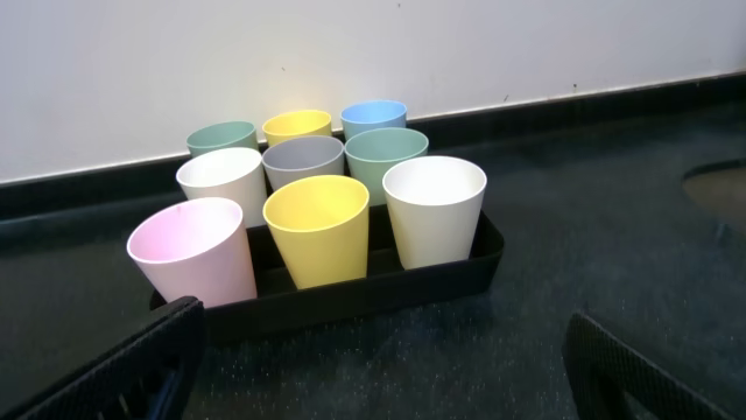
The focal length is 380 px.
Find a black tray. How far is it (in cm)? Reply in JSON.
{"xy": [286, 308], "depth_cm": 27.6}
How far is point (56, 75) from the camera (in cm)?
44.0
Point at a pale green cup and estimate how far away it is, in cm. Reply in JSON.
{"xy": [381, 146], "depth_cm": 39.6}
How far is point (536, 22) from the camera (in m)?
0.477
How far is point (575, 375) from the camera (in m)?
0.085
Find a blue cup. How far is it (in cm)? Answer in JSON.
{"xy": [381, 110], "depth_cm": 44.0}
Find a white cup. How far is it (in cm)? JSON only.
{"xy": [434, 184], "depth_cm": 32.8}
